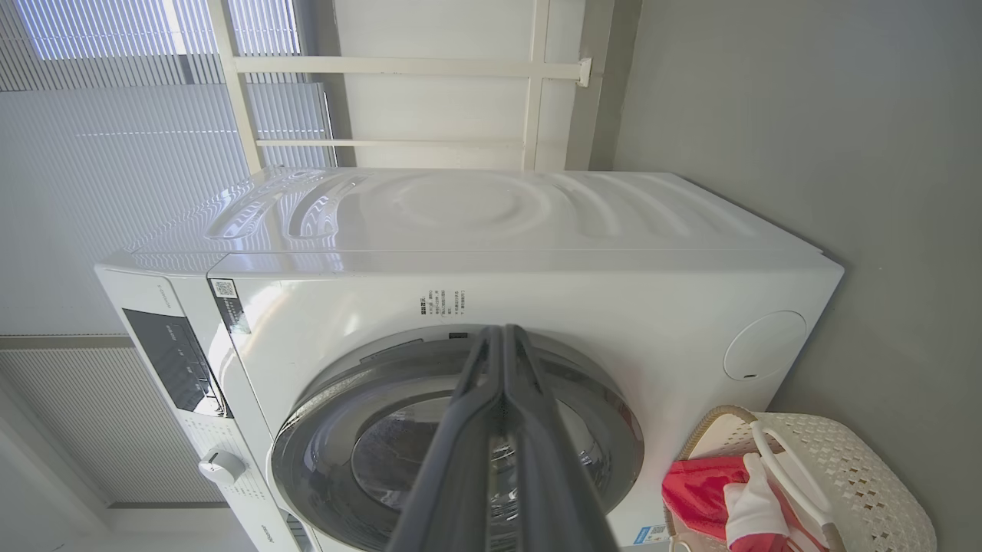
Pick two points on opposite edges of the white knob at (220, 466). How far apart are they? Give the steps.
Physical size ~ 5.1 cm
Edge pixels: (206, 453), (235, 480)
Size in pixels = sqrt((235 - 206)**2 + (480 - 453)**2) = 40 px
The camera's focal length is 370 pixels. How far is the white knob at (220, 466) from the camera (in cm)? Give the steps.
Depth = focal length * physical size / size in pixels = 370 * 5.1 / 40 = 47.2 cm
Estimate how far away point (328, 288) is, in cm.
35.5
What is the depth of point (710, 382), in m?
0.441
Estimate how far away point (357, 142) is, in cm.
100.1
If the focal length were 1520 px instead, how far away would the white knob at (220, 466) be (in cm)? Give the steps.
Depth = focal length * physical size / size in pixels = 1520 * 5.1 / 40 = 193.8 cm
